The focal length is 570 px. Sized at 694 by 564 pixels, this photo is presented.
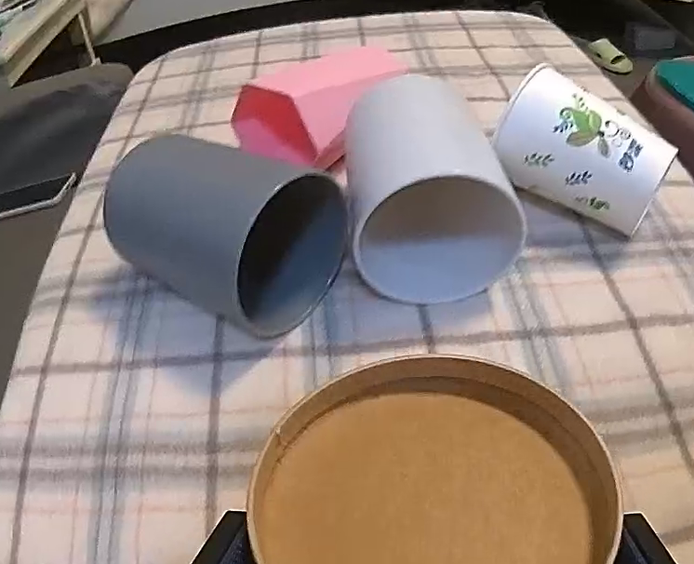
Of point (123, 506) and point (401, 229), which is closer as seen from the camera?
point (123, 506)

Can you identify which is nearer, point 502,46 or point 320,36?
point 502,46

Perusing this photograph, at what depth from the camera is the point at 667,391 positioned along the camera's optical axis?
20.9 cm

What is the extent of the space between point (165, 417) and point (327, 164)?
15.8 cm

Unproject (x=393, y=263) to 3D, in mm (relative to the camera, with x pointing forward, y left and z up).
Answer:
(253, -20, 8)

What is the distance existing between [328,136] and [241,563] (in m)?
0.235

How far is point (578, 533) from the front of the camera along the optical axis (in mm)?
98

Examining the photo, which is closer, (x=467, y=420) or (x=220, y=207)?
(x=467, y=420)

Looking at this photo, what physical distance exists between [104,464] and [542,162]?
24.0 centimetres

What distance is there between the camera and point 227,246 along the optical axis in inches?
8.28

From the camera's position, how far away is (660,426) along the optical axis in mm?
199

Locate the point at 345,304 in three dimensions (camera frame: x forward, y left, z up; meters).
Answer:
(0.261, 0.001, -0.010)

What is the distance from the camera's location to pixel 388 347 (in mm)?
241

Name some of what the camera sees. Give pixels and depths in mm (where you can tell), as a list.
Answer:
- pink box (315, 100): 293 mm
- brown paper cup (436, 556): 100 mm
- plaid blanket (687, 369): 215 mm
- grey cup (221, 228): 213 mm
- flower-print cup (584, 145): 250 mm
- white cup (426, 193)

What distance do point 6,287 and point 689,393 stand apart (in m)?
0.698

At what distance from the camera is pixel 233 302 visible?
8.57 inches

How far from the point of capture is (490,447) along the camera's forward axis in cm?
11.7

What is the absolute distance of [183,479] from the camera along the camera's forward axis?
20.8 cm
